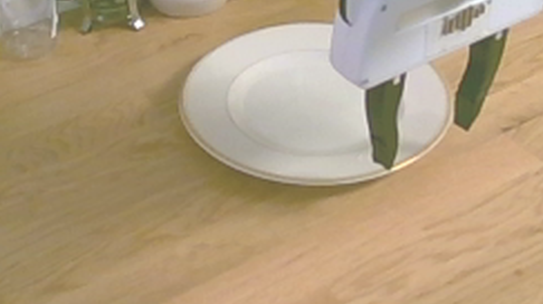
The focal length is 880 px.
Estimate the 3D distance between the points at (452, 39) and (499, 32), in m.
0.064
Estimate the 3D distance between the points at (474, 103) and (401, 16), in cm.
15.6
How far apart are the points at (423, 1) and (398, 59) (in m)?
0.044
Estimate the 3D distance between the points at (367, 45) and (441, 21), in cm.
6.9
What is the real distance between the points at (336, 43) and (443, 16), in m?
0.081
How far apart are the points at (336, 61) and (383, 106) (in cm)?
6.7
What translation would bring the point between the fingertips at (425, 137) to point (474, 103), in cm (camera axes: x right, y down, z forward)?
4.0, -2.8, -0.3
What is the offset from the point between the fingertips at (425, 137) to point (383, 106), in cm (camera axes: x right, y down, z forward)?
-4.4, -2.6, -6.3
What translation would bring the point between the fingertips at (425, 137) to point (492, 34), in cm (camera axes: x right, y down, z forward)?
4.5, -8.2, -4.1
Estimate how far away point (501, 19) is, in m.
0.667
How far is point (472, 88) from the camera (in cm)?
71.8
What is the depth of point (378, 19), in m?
0.585
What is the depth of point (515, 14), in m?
0.675
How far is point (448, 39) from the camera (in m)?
0.641
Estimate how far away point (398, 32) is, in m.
0.605
